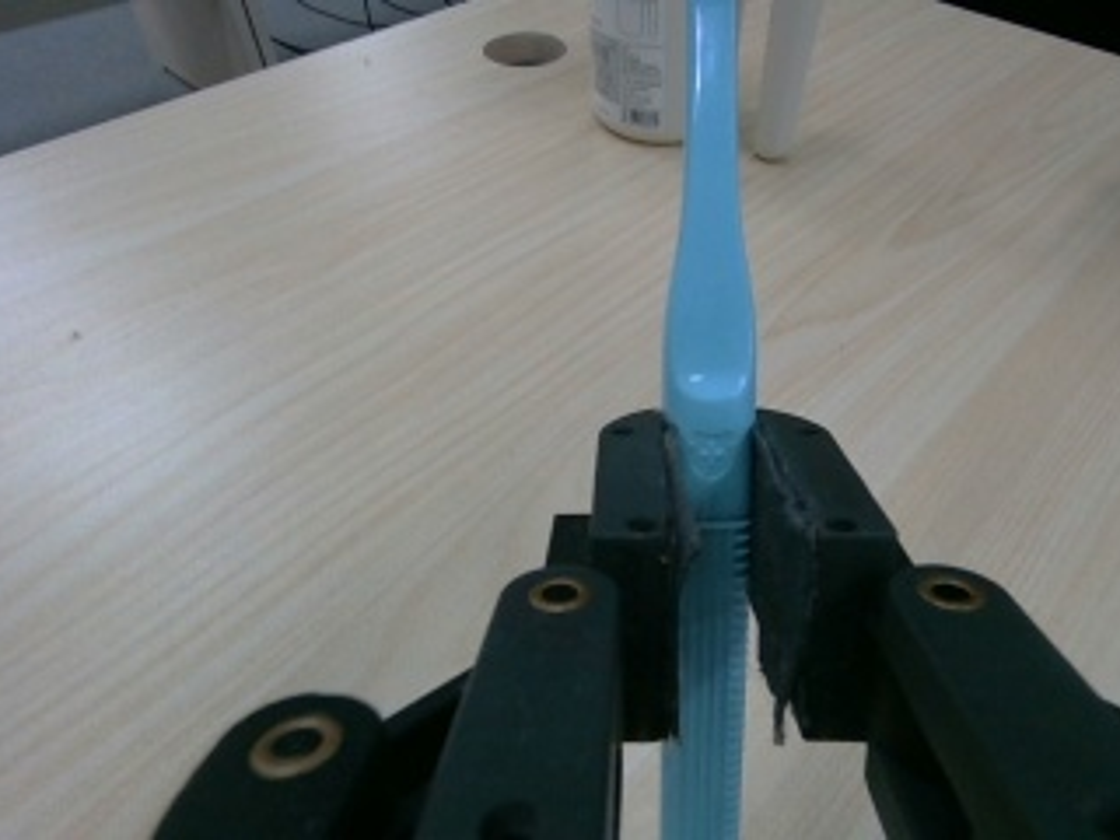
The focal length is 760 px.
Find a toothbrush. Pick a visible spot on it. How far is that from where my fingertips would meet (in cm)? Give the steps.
Where the fingertips would meet: pixel (712, 470), depth ≈ 11.4 cm
Toothbrush: pixel (705, 593), depth ≈ 9.6 cm
Forward = object depth - fingertip depth = 9.6 - 11.4 = -1.8 cm
Right of the fingertips ≈ -0.2 cm
Down from the fingertips ≈ 1.4 cm
Straight-line distance = sqrt(forward^2 + right^2 + down^2) = sqrt((-1.8)^2 + (-0.2)^2 + 1.4^2) = 2.3 cm
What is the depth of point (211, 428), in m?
0.245
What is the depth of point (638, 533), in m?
0.075
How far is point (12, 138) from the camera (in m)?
1.539
